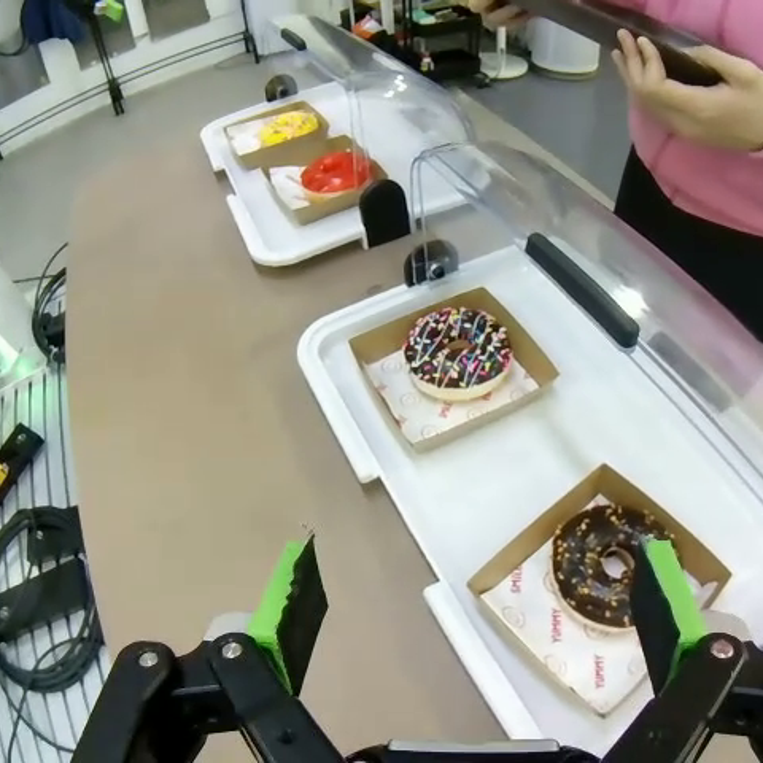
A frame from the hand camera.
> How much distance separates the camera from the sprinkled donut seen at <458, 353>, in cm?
48.4 centimetres.
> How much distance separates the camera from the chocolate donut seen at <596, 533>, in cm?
39.1 centimetres.
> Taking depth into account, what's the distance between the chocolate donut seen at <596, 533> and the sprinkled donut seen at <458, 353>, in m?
0.189 metres.
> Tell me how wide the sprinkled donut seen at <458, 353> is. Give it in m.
0.088 metres.
